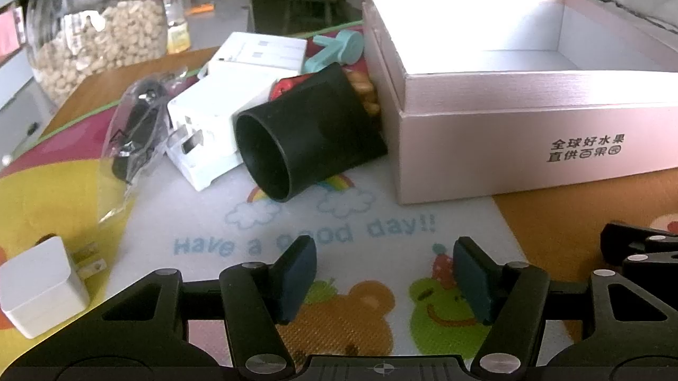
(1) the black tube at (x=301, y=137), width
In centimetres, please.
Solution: Approximately 4.9 centimetres.
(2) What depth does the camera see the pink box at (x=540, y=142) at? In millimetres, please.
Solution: Estimated at 192 millimetres.
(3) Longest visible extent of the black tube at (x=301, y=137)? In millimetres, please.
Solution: About 71 millimetres.
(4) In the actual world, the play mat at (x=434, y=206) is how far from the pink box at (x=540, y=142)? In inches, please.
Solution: Looks like 2.5 inches.
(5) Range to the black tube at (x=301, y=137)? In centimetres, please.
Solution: Somewhere near 18.5 centimetres.
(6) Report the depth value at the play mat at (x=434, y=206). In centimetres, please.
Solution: About 19.9 centimetres from the camera.
